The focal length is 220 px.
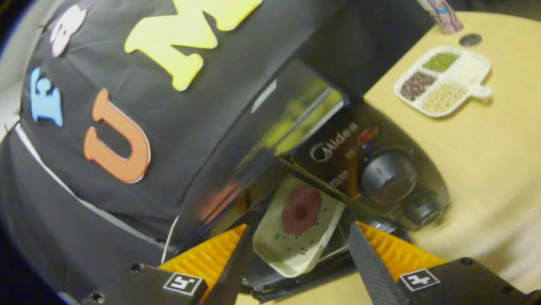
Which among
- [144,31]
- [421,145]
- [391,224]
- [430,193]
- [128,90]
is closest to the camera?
[430,193]

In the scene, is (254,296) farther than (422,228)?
Yes

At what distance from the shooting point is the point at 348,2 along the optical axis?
13.94 inches

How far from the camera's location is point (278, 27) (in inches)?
16.23

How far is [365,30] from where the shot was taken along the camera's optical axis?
1.287ft

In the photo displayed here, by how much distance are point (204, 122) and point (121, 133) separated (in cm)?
30.9

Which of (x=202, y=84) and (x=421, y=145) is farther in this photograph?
(x=202, y=84)

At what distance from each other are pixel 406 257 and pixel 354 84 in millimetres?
497

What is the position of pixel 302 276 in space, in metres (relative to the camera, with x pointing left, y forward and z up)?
(-0.038, 0.238, -0.194)

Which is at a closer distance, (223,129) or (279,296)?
(279,296)

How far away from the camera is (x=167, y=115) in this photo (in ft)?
1.81

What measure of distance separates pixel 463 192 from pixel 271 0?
0.55 metres

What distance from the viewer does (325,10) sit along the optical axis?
37.4cm

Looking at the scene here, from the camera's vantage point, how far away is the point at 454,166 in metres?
0.18

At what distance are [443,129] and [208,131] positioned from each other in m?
0.55

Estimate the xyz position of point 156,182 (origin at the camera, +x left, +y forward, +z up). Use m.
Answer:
(0.414, 0.668, -0.124)

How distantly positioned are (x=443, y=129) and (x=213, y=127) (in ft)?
1.77

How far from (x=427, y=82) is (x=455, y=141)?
0.14 metres

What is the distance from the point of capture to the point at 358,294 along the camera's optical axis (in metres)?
0.17

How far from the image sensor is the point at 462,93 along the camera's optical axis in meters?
0.19

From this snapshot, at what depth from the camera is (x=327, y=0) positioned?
0.36 metres

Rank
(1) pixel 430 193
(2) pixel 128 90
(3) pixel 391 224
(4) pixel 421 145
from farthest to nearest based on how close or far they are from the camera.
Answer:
1. (2) pixel 128 90
2. (4) pixel 421 145
3. (3) pixel 391 224
4. (1) pixel 430 193

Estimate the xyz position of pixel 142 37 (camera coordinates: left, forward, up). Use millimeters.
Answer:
(370, 412, 347)
